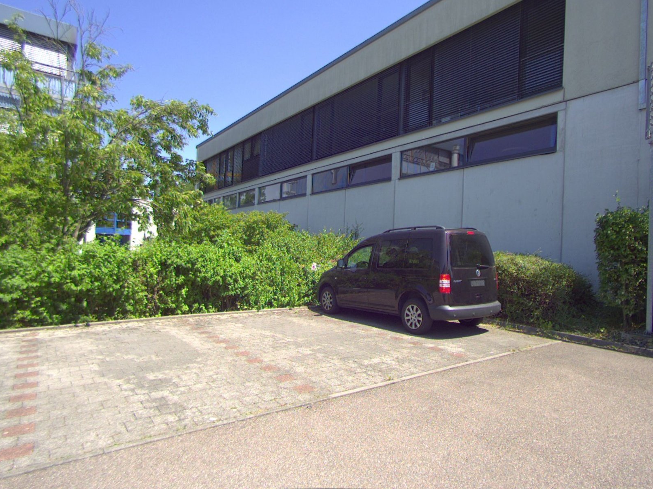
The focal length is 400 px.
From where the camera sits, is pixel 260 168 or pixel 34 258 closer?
pixel 34 258

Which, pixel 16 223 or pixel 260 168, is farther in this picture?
pixel 260 168

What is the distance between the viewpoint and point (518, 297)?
7.85 m

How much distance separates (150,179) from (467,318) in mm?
8733

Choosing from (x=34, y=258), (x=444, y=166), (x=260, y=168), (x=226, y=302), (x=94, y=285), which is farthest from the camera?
(x=260, y=168)

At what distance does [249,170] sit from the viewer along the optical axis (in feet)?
80.6

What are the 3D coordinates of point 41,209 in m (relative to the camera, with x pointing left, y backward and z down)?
(5.51, -7.84, -0.65)

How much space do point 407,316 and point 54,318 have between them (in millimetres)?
6205

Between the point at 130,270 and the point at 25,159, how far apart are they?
314 centimetres

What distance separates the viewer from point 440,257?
6759 millimetres

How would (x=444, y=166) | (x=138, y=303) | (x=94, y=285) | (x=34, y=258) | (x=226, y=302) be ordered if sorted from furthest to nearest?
1. (x=444, y=166)
2. (x=226, y=302)
3. (x=138, y=303)
4. (x=94, y=285)
5. (x=34, y=258)

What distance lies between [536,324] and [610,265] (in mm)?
1598

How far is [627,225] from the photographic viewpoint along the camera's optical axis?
6.62 meters

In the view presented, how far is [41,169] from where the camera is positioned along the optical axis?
814 centimetres

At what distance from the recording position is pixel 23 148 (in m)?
7.72

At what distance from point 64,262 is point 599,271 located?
9.35 metres

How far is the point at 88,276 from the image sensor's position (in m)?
7.31

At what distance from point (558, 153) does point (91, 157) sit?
1040cm

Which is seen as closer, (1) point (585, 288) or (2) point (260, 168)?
(1) point (585, 288)

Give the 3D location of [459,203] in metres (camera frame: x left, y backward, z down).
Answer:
(-3.99, -12.00, -1.18)

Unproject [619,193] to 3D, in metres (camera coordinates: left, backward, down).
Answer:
(-6.35, -8.64, -1.06)

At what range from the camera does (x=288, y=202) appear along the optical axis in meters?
20.4

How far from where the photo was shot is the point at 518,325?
24.8 feet
